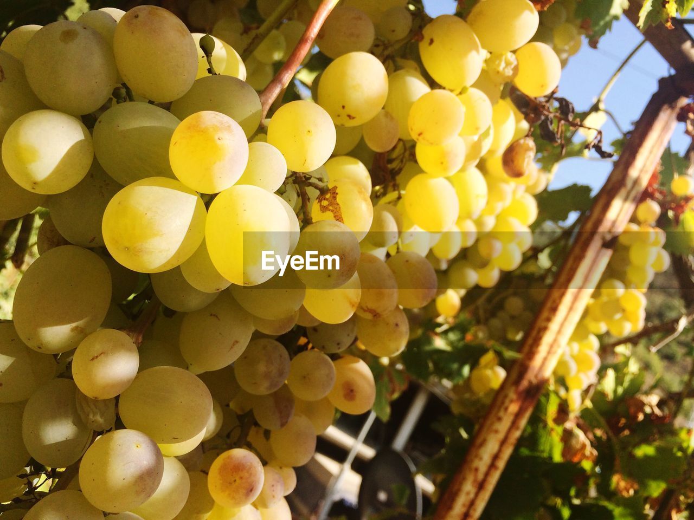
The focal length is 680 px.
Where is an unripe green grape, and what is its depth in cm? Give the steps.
Location: (155, 53)
Edge pixels: (133, 7), (177, 98)
Span in the image = √((177 - 133)² + (98 - 7)²) = 101 px
Physical span ≈ 2.1 cm
Depth = focal length · physical span / span in the image = 680 · 2.1 / 101 = 14.1 cm
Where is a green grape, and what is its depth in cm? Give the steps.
Location: (61, 299)
Edge pixels: (30, 346), (91, 252)
Span in the image = √((91 - 30)² + (346 - 252)²) = 112 px
Physical span ≈ 2.3 cm
Depth = focal length · physical span / span in the image = 680 · 2.3 / 112 = 14.0 cm
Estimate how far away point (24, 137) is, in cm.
12.7
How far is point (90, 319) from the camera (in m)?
0.141
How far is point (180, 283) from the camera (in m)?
0.147
